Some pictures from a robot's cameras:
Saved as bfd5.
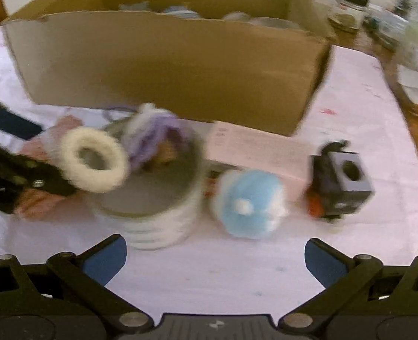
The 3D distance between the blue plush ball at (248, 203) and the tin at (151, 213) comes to 5.5 cm.
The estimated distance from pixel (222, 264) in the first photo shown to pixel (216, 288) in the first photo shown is 1.6 cm.
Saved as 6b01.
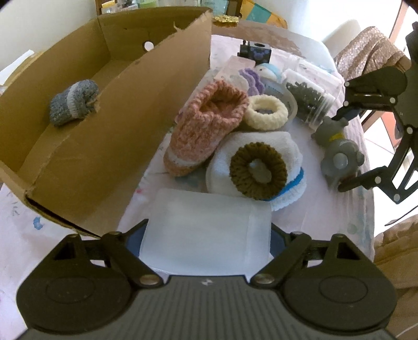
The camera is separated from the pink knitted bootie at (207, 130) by 12.8 cm.
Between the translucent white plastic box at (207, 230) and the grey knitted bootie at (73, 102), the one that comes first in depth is the translucent white plastic box.
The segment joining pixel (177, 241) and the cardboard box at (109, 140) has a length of 8.0 cm.
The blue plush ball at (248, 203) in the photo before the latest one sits 15.8 cm from the camera.
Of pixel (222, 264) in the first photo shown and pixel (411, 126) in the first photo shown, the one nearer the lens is pixel (222, 264) in the first photo shown.
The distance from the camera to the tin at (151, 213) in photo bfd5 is 14.8 cm.
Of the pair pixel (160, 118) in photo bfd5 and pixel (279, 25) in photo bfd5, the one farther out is pixel (279, 25) in photo bfd5.
